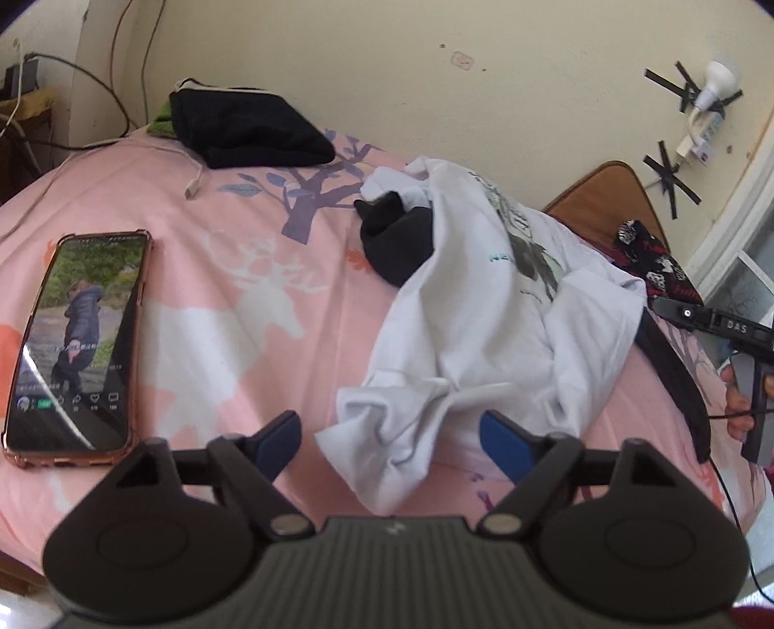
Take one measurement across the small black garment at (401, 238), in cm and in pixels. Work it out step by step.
True span: about 5.8 cm
Endpoints: (362, 246), (432, 232)
Span in pixels = sqrt((432 - 362)^2 + (246 - 232)^2) = 71 px
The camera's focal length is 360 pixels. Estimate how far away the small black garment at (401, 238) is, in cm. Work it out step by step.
Depth = focal length * true span / span in pixels = 360 * 5.8 / 71 = 29.4 cm
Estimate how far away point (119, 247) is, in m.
0.177
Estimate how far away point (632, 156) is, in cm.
54.2
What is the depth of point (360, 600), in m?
0.041
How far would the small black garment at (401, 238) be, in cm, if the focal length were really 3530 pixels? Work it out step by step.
Depth = focal length * true span / span in pixels = 3530 * 5.8 / 71 = 288.4 cm
